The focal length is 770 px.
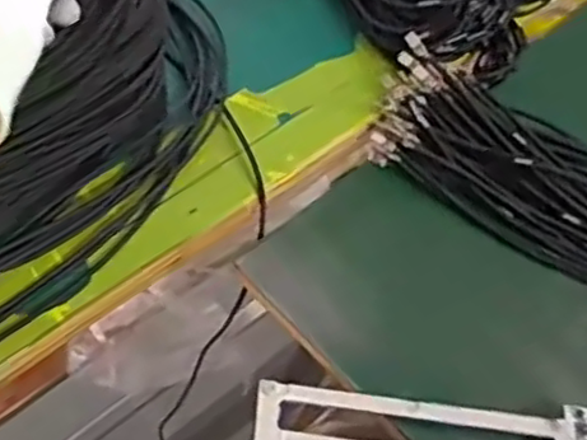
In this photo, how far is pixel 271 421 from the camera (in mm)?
505

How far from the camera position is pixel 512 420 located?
536 millimetres

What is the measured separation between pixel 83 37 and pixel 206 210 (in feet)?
0.51

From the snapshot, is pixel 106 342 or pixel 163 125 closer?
pixel 163 125

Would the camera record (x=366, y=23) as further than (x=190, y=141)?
Yes

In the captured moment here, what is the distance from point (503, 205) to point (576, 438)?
18.0 cm

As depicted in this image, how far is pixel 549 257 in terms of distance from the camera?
62.5cm

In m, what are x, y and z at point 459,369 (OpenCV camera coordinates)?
(0.110, 0.106, 0.568)

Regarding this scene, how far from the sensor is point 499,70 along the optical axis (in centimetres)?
66.8

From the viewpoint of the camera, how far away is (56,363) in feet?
2.67

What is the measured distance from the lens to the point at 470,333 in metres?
0.59

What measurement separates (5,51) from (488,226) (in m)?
0.38

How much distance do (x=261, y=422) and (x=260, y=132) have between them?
23.3 cm

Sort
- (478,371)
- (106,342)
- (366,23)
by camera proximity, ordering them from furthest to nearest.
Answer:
(106,342), (366,23), (478,371)

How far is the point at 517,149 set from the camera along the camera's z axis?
0.64 metres

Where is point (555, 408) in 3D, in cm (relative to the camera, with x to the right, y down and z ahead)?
(17.0, 12.9, 56.0)

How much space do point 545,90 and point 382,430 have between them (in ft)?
2.11

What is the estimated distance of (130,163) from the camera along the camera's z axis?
569mm

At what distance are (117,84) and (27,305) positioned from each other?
16.9cm

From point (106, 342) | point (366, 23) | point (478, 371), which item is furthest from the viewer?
point (106, 342)

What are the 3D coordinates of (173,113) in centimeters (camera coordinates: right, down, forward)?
(-9.5, -8.2, 59.8)

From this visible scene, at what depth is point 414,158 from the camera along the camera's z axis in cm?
62.9

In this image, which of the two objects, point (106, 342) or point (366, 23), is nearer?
point (366, 23)
